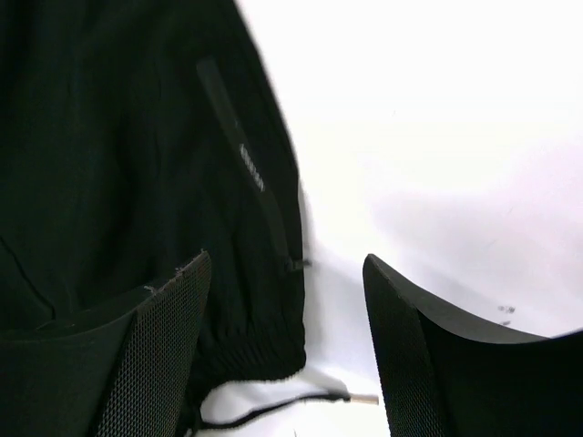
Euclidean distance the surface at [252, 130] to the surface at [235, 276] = 101 mm
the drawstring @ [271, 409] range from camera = 265 mm
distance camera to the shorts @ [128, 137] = 250 mm
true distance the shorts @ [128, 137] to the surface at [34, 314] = 152 mm
